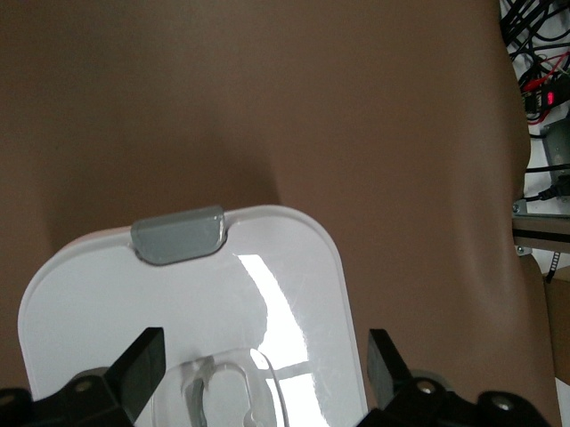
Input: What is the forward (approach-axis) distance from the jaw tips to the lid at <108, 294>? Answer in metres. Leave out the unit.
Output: 0.075
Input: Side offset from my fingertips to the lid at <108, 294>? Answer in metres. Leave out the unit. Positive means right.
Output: -0.115
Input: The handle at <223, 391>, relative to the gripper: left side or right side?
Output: left
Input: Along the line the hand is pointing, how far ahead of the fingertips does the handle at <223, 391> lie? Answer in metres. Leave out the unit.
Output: 0.086
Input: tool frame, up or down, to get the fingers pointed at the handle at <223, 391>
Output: down
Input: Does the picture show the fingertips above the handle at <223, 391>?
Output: yes
